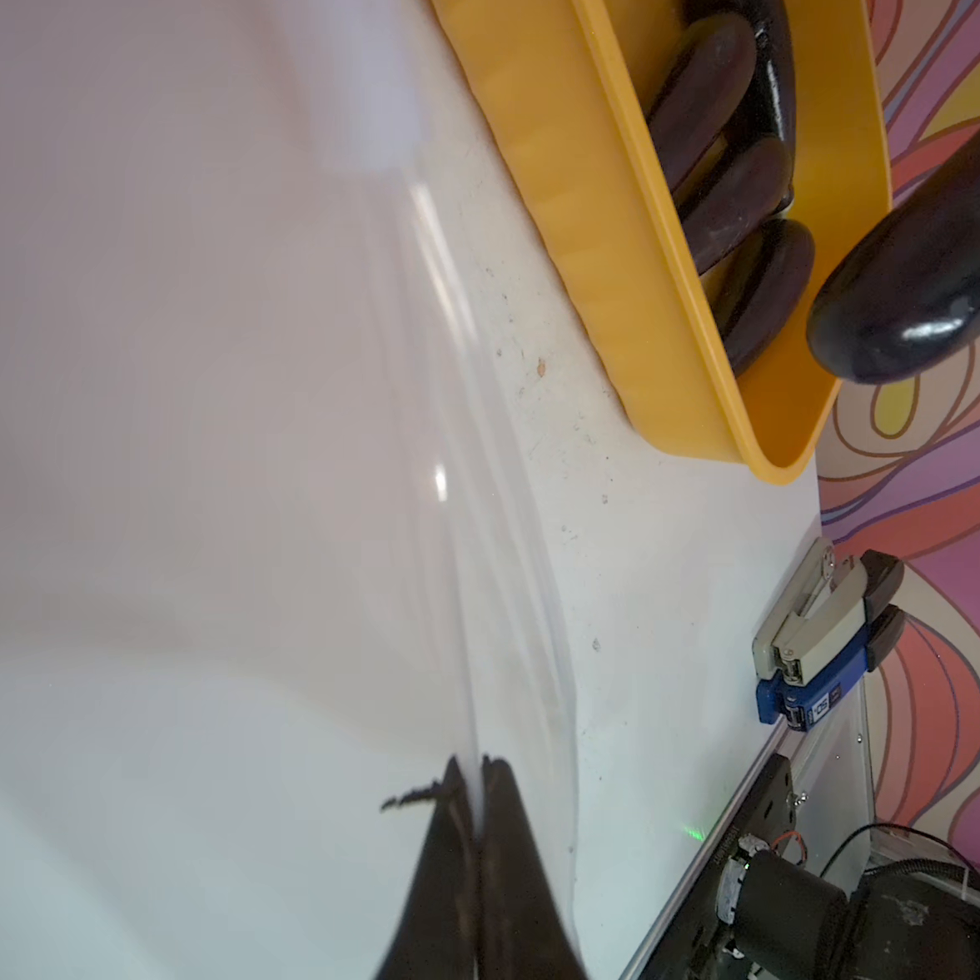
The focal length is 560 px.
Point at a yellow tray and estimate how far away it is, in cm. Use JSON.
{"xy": [564, 48], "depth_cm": 17.6}
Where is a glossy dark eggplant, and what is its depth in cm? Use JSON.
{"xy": [743, 186], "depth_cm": 28.7}
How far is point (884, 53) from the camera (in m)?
0.42
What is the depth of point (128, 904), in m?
0.15
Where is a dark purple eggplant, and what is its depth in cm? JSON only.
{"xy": [709, 79], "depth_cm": 27.5}
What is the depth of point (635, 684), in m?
0.31
